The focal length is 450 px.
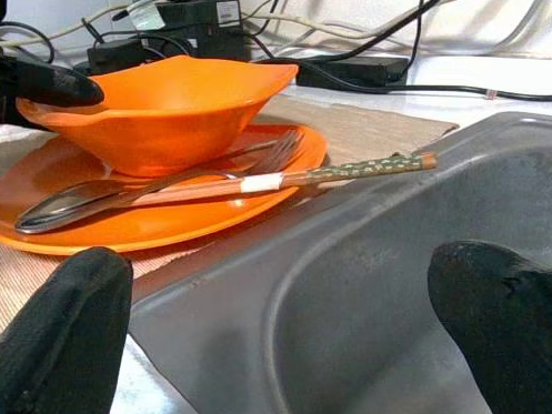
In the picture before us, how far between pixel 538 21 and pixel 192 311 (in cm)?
45.4

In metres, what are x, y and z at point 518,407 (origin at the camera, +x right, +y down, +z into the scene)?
(0.041, 0.034, 0.076)

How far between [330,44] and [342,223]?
431 millimetres

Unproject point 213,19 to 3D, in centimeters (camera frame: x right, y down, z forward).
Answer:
(-9.6, -28.4, 67.6)

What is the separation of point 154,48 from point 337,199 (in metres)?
0.447

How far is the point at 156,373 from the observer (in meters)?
0.143

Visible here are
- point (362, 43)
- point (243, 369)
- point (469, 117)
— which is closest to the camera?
point (243, 369)

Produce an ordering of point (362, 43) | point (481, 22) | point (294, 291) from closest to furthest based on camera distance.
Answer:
point (294, 291) < point (481, 22) < point (362, 43)

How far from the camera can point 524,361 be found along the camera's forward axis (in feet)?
0.241

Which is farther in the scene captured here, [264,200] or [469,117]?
[469,117]

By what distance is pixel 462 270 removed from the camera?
90mm

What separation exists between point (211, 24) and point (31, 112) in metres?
0.446

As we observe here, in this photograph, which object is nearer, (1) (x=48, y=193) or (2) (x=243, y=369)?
(2) (x=243, y=369)

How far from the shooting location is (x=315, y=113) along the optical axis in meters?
0.461

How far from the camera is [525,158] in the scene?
347 millimetres

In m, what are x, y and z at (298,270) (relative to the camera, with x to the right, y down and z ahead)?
(0.010, 0.032, 0.223)

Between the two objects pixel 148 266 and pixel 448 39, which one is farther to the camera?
pixel 448 39

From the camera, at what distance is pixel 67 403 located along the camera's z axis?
0.063 metres

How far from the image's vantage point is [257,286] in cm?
19.6

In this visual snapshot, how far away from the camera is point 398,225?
291mm

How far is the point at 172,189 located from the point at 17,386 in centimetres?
20.7

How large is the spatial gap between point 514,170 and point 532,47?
7.43 inches

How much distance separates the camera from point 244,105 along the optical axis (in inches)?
10.94
